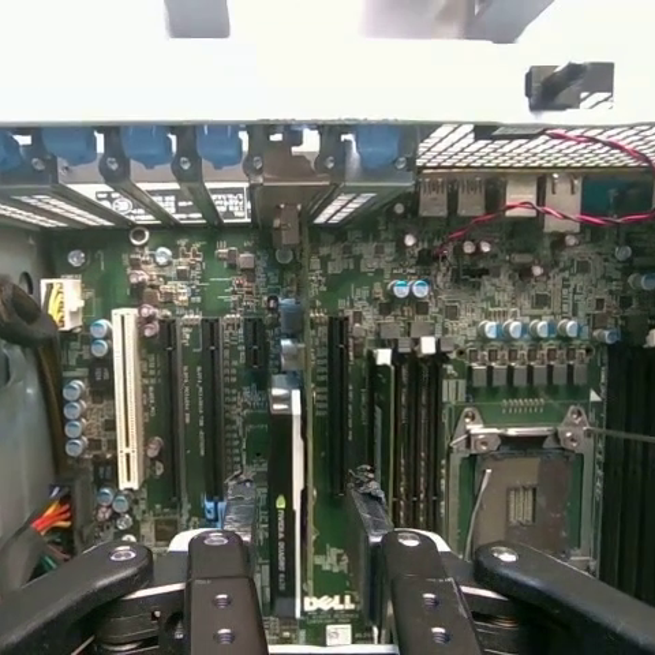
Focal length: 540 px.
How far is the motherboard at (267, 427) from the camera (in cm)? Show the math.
Real span ≈ 27.4 cm
Edge pixels: (71, 458), (606, 376)
Span in the image = √((606 - 71)² + (458 - 376)²) = 541 px
Depth = focal length × real span / span in the image = 540 × 27.4 / 541 = 27.3 cm
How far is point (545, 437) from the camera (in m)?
0.271
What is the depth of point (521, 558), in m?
0.098
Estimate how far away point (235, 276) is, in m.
0.263
